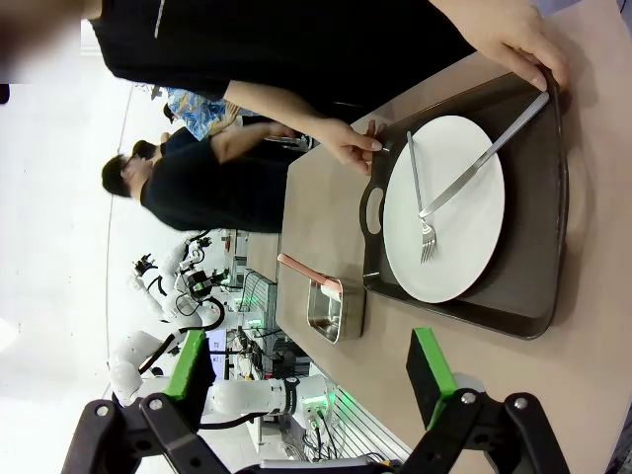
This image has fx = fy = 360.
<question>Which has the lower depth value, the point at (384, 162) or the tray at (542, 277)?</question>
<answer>tray at (542, 277)</answer>
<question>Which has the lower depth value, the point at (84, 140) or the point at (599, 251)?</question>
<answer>point at (599, 251)</answer>
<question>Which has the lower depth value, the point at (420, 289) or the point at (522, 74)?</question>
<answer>point at (522, 74)</answer>
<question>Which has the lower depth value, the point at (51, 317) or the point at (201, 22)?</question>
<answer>point at (201, 22)</answer>
